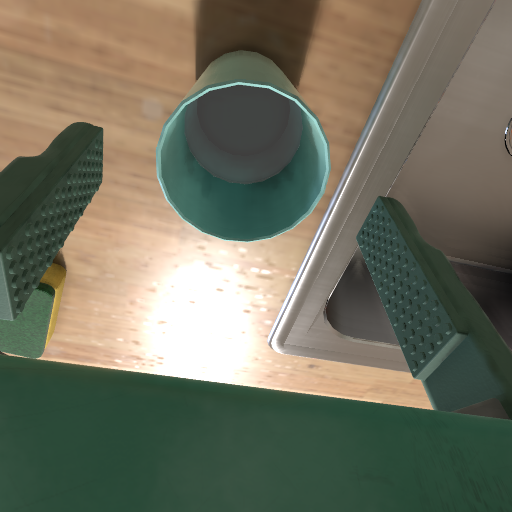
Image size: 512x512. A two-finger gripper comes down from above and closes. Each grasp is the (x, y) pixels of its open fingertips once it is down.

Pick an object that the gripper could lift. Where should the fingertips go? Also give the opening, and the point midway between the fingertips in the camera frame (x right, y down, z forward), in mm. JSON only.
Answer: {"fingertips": [[166, 110], [319, 112]], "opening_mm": 90, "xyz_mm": [-7, -86, 219]}

